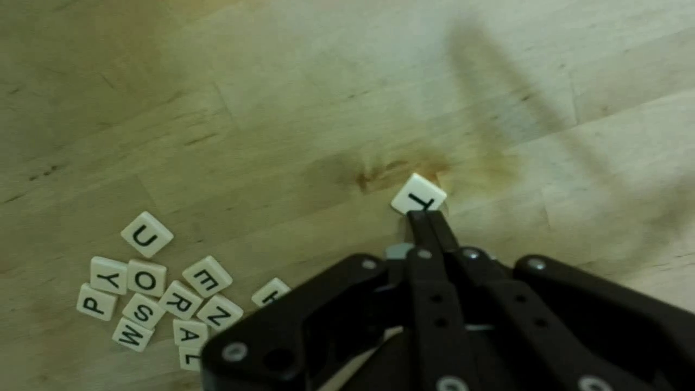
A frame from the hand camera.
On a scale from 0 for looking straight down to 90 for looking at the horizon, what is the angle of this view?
25 degrees.

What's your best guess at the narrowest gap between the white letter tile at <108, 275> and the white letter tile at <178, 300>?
17 millimetres.

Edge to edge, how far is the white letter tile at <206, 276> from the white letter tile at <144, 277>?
10 millimetres.

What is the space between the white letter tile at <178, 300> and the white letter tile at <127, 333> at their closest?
19 millimetres.

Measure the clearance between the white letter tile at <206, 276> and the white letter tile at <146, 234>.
16 millimetres.

